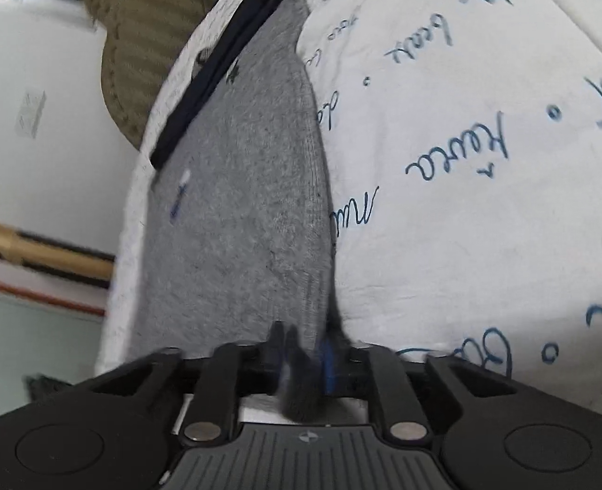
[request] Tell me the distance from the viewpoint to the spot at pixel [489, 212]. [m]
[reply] 0.100 metres.
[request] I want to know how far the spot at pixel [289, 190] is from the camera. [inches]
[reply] 7.9 inches.
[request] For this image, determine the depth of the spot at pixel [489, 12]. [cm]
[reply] 10.6 centimetres.
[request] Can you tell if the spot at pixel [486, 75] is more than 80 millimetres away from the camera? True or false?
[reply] True.
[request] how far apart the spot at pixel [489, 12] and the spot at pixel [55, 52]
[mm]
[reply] 1401 millimetres.
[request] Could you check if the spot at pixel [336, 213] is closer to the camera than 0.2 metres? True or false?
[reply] True.
